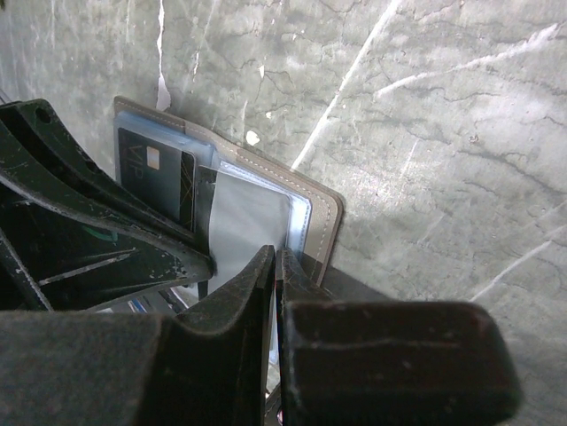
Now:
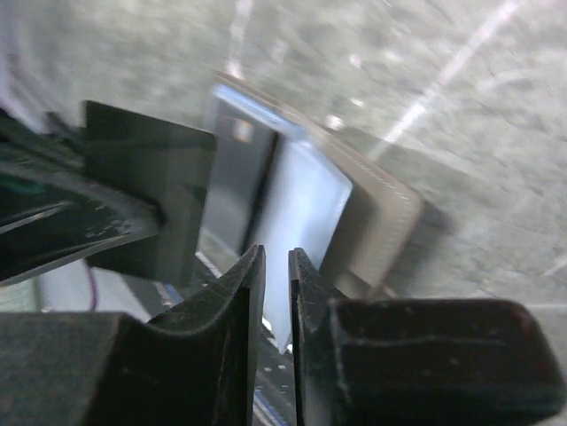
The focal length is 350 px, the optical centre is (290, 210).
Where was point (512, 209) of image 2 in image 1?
[425, 232]
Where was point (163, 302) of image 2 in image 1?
hidden
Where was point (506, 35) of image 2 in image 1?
[398, 35]
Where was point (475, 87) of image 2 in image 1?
[374, 94]
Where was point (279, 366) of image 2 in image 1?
hidden
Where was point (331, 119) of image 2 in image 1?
[248, 134]
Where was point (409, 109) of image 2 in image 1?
[316, 121]
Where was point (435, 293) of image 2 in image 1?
hidden
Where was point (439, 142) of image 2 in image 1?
[348, 157]
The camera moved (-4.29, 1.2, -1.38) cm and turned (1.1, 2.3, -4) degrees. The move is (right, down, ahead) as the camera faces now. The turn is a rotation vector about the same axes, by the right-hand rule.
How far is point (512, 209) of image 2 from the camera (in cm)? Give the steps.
Match in image 1: (425, 232)
Lens distortion: small
Corrected for the turn = (425, 232) rotated by (-1.1, -2.3, 4) degrees = (407, 247)
Parallax in x = 407 - 512 = -105 px
Pixels from centre = 407 - 290 = 117 px
Depth = (focal length * move right - pixels from centre * move ahead) / parallax = (350 * (-4.29) - 117 * (-1.38)) / (-105) = (-1501.5 - (-161.46)) / (-105) = -1340.04 / (-105) = 12.8 cm
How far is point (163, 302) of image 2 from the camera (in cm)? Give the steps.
Match in image 1: hidden, so can't triangulate
Depth ≈ 31.9 cm
